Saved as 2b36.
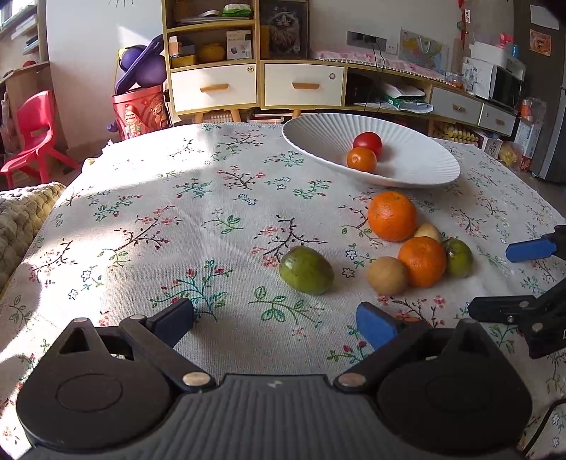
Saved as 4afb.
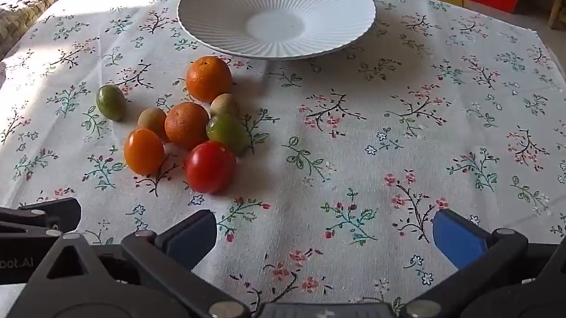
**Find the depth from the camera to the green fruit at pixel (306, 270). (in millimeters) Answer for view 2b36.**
About 152 mm.

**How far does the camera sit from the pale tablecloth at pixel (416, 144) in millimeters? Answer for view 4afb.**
About 281 mm.

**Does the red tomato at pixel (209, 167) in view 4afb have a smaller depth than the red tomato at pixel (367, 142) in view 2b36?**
Yes.

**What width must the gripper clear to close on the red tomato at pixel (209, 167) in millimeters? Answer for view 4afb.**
About 35 mm.

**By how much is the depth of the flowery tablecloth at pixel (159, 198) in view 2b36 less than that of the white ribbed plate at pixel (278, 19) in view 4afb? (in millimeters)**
128 mm.

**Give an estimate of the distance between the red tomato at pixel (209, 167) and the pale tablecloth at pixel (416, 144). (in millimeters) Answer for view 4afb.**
About 170 mm.

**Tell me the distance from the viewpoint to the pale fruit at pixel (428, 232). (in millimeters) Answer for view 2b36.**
About 182 mm.

